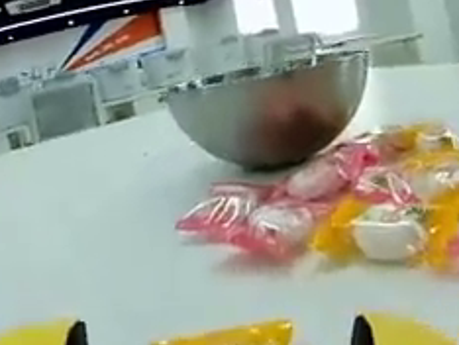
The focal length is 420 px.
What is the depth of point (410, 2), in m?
3.807
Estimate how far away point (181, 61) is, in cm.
260.6
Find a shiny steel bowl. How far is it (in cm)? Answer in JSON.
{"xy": [259, 118], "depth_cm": 31.3}
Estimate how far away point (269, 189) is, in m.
0.292
